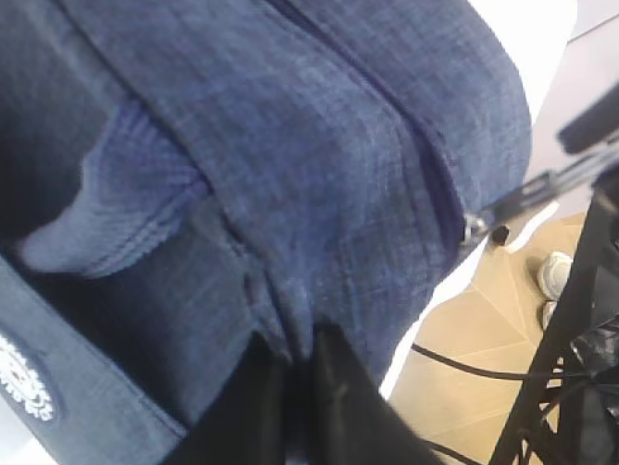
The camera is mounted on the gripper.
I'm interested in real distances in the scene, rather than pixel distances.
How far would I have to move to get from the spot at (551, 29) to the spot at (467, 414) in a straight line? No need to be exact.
about 114 centimeters
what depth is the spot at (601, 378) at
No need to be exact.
about 54 centimeters
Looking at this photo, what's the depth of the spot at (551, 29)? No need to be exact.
about 61 centimeters
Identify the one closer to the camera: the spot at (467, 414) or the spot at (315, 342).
the spot at (315, 342)
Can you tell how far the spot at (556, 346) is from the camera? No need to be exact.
about 56 centimeters
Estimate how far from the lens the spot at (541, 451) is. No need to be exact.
about 57 centimeters
